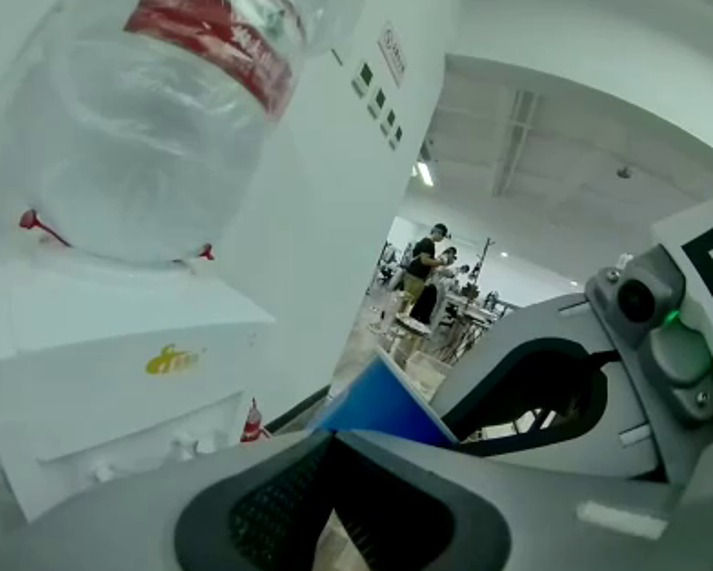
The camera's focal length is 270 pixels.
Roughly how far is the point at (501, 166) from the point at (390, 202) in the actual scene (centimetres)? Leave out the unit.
407.1
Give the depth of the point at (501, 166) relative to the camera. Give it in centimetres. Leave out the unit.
428.7
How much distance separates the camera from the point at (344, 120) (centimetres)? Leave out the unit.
74.4
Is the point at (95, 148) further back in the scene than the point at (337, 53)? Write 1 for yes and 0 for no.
0
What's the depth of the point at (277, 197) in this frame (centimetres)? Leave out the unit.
63.1
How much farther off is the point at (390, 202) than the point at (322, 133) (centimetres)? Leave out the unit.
65.3
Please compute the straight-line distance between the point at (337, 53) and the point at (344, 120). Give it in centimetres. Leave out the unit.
19.0
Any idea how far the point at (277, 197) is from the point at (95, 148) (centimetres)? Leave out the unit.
50.9
